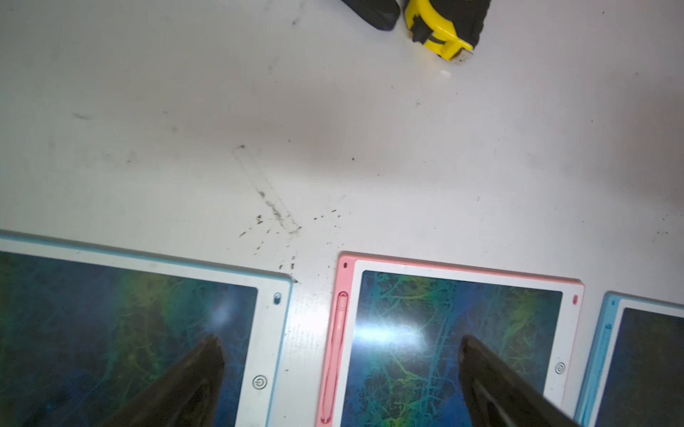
[request] Which one is the hand closer to, the pink stylus at (x=335, y=362) or the pink writing tablet at (x=462, y=271)?
[reply] pink stylus
